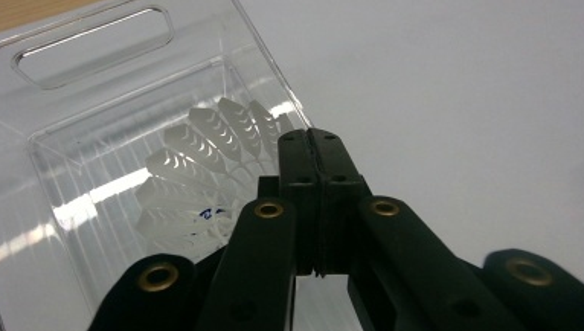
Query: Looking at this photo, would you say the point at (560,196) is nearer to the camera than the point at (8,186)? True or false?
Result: False.
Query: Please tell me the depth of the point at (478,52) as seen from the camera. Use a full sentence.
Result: The point at (478,52) is at a depth of 11.2 inches.
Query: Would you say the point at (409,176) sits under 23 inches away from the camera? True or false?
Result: True.
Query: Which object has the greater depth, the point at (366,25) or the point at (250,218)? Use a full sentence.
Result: Of the point at (366,25) and the point at (250,218), the one farther from the camera is the point at (366,25).
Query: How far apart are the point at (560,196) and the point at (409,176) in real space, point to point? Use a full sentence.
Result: distance from the point at (560,196) to the point at (409,176) is roughly 4.6 inches
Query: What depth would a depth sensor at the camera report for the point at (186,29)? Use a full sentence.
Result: Along the camera's viewing axis, the point at (186,29) is 10.2 inches out.
